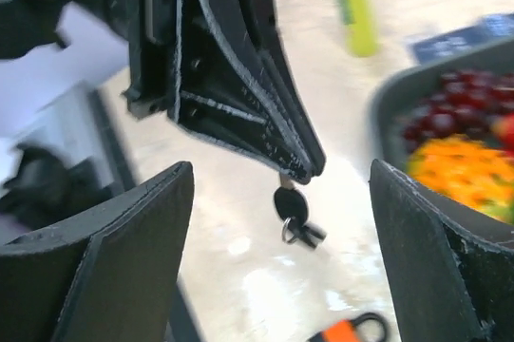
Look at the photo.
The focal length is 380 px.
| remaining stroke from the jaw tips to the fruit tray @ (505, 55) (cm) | 23.7 |
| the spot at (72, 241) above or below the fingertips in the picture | below |
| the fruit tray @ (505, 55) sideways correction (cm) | right by 24.6 |
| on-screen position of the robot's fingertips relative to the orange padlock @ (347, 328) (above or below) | above |
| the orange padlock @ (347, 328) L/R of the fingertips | right |
